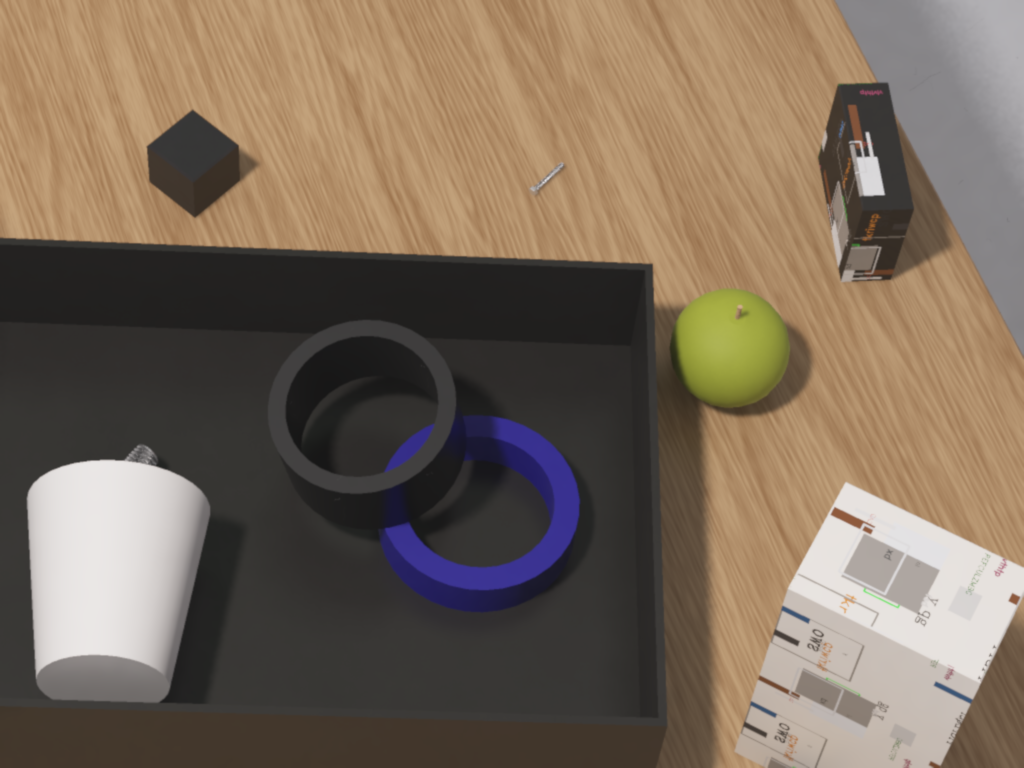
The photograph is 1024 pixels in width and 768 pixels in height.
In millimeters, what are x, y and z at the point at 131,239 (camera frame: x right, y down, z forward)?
(-206, -78, 1471)

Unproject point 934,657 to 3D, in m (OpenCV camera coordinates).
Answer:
(0.183, 0.118, 1.173)

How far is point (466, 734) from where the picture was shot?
4.147 ft

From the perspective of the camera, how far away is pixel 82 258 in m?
1.384

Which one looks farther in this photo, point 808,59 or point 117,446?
point 808,59

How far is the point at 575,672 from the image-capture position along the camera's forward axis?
134.8cm

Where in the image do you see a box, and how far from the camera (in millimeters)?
(878, 643), 1185 millimeters

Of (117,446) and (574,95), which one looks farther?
(574,95)

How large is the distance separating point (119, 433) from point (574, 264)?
0.251 meters

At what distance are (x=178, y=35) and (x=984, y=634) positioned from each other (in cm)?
62.1

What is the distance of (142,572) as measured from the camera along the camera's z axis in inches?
50.16

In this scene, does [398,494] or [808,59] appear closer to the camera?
[398,494]

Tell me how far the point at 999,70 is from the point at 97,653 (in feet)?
4.661

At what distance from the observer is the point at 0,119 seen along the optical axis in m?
1.508

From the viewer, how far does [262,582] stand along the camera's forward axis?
1362 mm

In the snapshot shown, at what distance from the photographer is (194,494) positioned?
1.310 metres

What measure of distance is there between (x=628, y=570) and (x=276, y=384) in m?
0.203

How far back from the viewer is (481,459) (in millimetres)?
1408
